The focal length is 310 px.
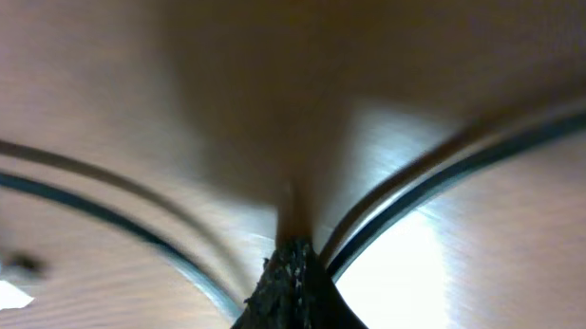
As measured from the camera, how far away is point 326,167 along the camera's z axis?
80 millimetres

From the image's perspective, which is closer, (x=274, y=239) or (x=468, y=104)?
(x=468, y=104)

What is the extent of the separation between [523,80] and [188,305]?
0.419 feet

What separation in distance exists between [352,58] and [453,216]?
0.053 m

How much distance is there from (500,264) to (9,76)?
0.144 meters

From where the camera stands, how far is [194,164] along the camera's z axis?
83 millimetres

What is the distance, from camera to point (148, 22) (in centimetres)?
6.4

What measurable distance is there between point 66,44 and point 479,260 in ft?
0.406

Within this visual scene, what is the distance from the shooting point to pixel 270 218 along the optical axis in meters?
0.091

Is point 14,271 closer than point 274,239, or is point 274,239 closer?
point 274,239

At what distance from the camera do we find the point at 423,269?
0.319 feet

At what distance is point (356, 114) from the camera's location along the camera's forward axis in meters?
0.072

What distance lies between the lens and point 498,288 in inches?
3.91

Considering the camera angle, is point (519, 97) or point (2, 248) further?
point (2, 248)

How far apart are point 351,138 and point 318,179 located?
15mm

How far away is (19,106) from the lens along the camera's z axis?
0.078 meters

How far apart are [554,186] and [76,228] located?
141 mm

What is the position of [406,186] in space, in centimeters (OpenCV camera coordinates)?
(3.0, 0.6, 8.1)

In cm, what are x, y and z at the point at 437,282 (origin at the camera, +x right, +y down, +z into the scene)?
(4.7, 3.8, 10.0)

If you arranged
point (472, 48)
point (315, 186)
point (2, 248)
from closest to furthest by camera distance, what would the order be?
point (472, 48), point (315, 186), point (2, 248)

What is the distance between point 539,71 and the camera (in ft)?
0.208

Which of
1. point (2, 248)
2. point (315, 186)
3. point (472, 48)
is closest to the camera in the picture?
point (472, 48)

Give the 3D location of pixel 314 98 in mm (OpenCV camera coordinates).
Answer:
(5, -15, 70)
